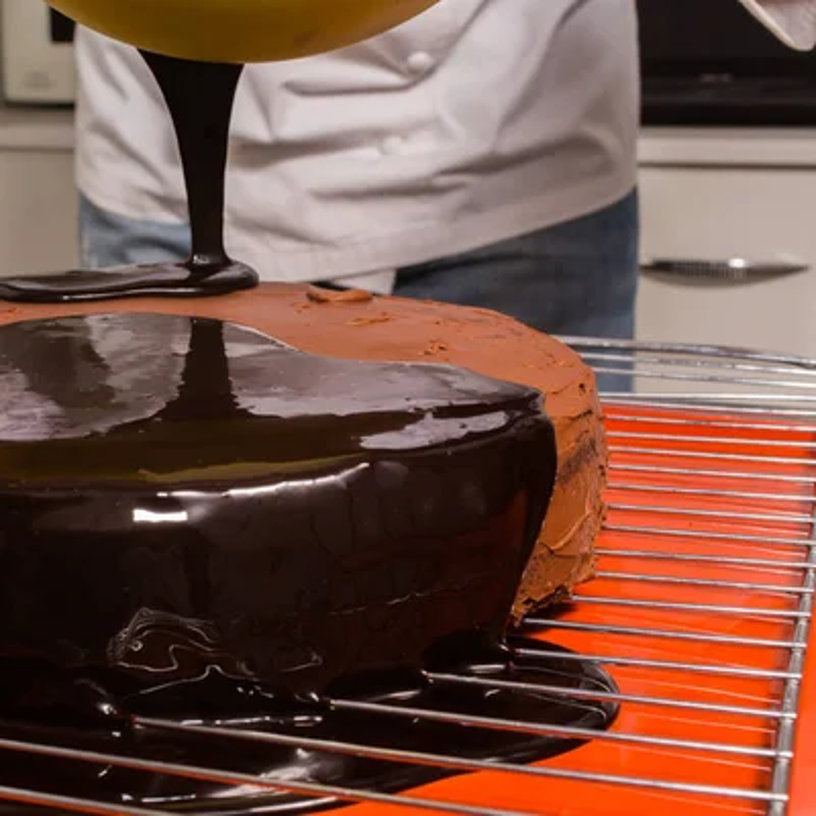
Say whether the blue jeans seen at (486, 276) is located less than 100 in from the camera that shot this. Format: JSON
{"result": true}

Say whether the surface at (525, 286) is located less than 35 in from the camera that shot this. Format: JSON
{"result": false}

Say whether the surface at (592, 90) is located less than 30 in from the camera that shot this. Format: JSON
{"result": false}

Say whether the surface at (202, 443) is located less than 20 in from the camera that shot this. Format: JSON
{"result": false}

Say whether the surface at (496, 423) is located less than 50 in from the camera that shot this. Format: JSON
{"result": true}

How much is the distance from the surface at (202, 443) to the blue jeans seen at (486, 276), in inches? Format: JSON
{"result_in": 19.6}

